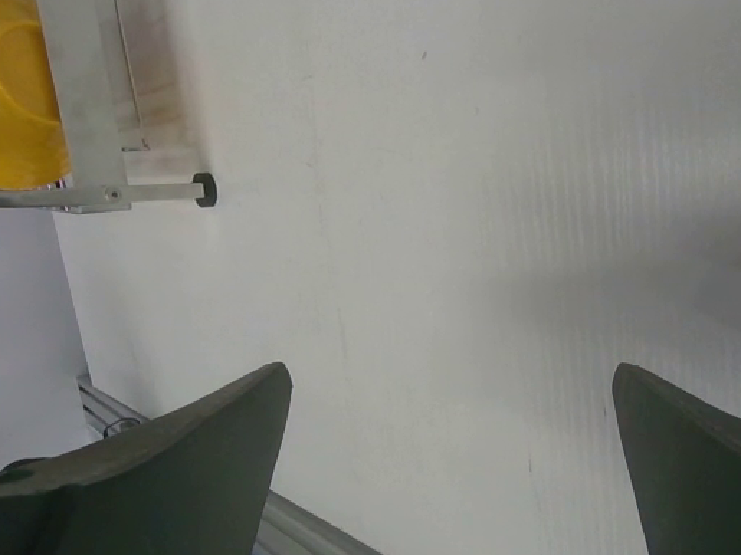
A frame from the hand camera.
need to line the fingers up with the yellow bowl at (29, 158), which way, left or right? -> Left, that's it.
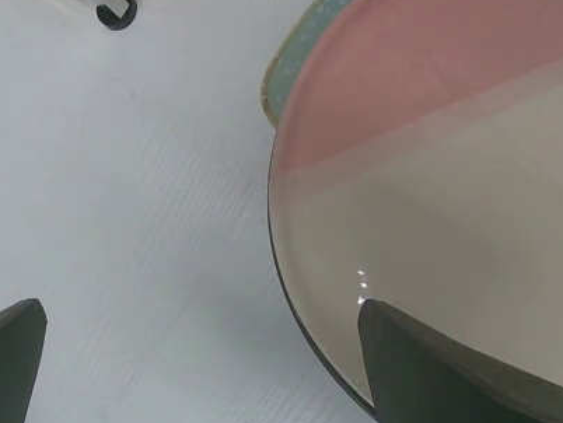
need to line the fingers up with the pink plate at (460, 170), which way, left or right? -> Right, that's it.
